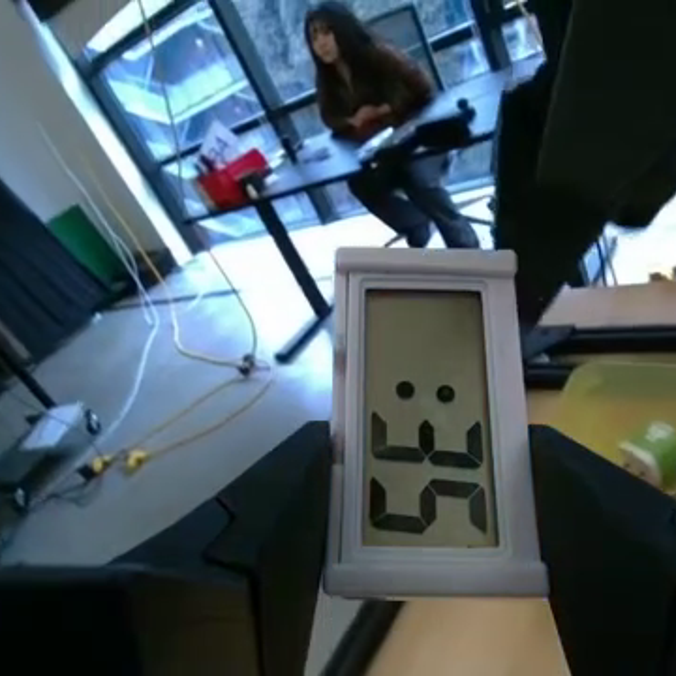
### is the small white clock less than 0.8 in across
no

### What 3D move in camera directions (left/right, up/down, forward/back) takes the small white clock at (430, 507) to the position of the small white digital display at (427, 438)? Use inches.
0.0 in to the left, 0.4 in up, 0.2 in forward

### Is a finger opening of 2 in wide enough for the small white digital display?
yes

